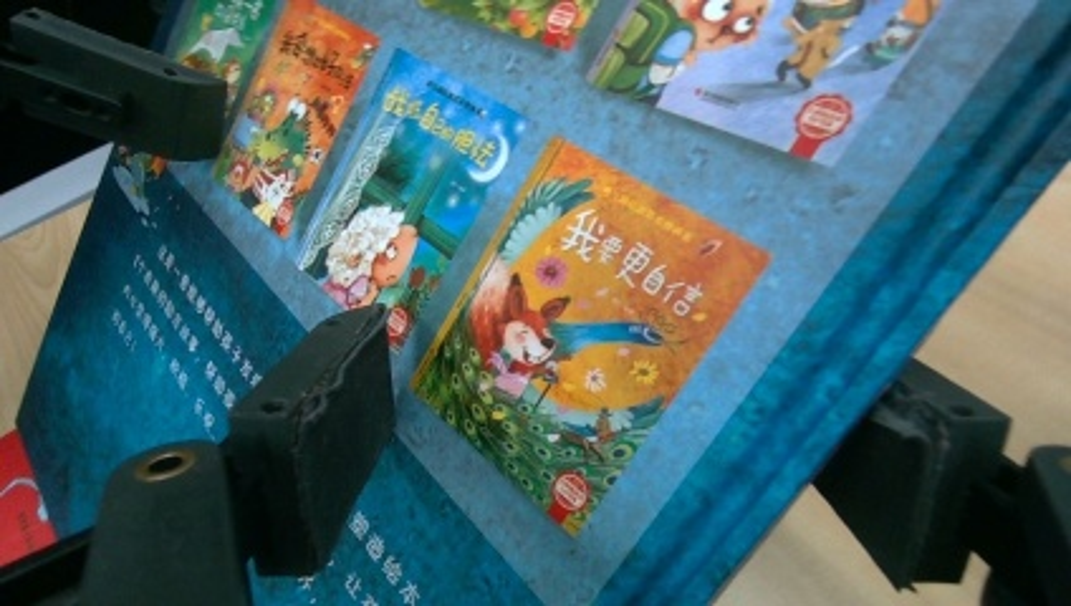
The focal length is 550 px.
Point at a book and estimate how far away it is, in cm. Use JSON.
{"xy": [612, 281], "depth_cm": 9.3}
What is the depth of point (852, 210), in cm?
7.4
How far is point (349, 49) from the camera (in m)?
0.129
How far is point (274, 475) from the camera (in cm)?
6.4
